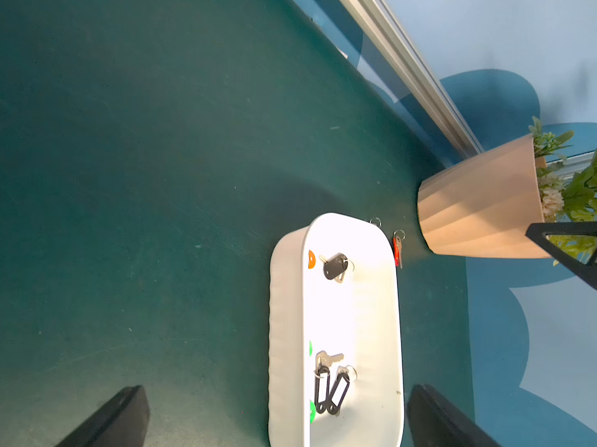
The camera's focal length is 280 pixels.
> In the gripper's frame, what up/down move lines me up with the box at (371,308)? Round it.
Down: 15 cm
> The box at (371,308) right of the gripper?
Yes
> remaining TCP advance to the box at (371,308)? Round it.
20 cm
